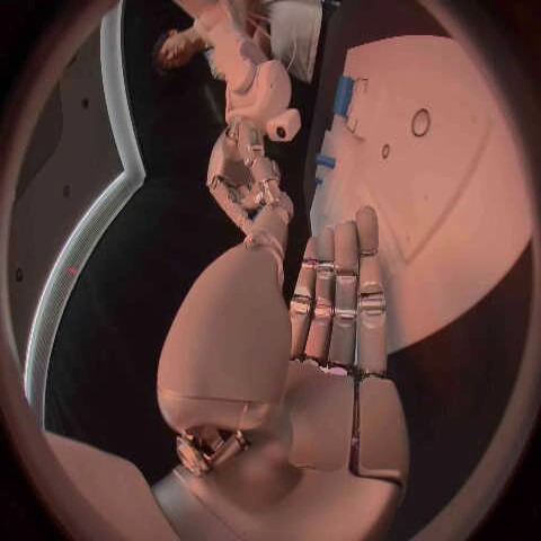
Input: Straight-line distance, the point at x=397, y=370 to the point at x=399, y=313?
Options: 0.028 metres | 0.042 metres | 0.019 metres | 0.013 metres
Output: 0.042 metres
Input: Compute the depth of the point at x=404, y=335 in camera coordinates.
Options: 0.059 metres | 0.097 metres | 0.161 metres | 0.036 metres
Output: 0.097 metres
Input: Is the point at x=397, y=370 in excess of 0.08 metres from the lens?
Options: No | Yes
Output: Yes
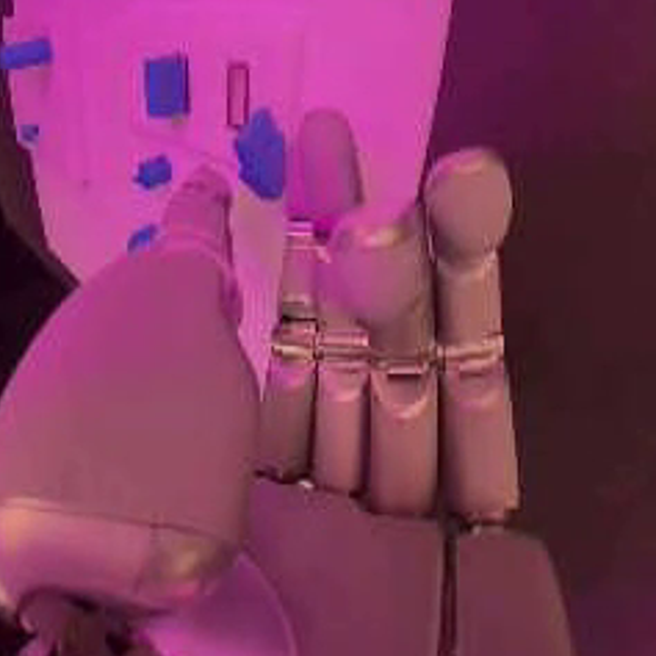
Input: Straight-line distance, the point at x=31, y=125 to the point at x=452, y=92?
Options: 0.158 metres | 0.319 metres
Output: 0.319 metres
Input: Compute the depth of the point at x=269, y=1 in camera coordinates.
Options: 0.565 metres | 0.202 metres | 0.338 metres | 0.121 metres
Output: 0.121 metres
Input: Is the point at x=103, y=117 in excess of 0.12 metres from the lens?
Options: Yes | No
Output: Yes
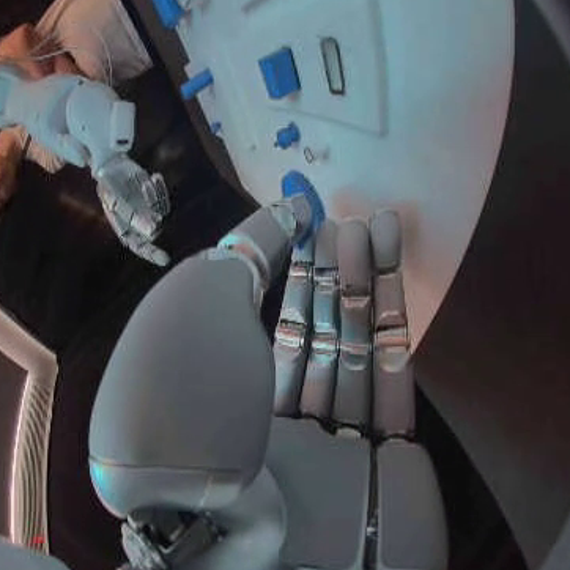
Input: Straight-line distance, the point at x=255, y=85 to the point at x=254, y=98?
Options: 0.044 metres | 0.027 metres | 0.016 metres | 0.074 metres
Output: 0.016 metres
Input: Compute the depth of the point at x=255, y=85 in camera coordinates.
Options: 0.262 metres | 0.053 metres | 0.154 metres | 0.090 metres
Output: 0.154 metres
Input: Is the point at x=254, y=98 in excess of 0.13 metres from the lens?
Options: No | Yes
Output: Yes
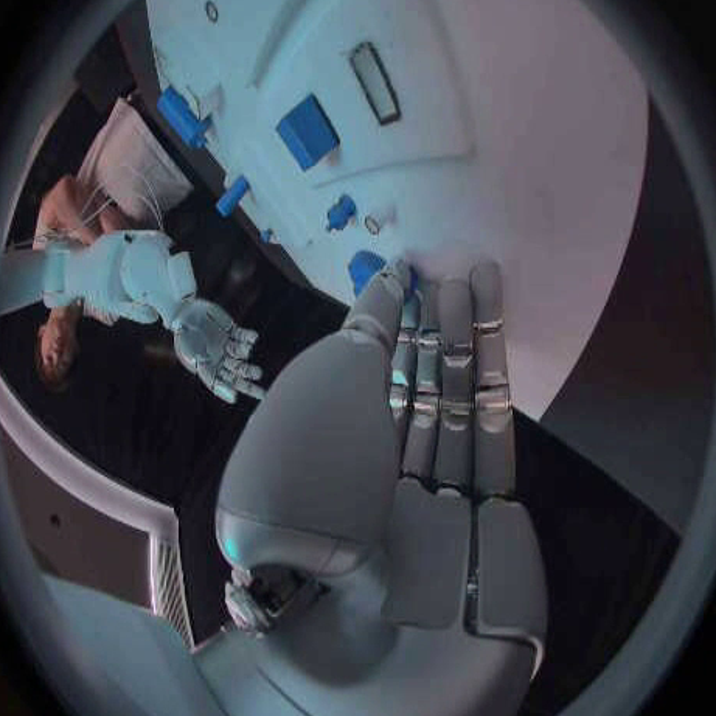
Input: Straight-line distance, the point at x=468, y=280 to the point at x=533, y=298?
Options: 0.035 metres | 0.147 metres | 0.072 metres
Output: 0.035 metres
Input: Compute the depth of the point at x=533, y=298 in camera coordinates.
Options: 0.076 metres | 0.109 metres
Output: 0.076 metres
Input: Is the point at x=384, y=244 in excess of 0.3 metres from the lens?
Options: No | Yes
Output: No
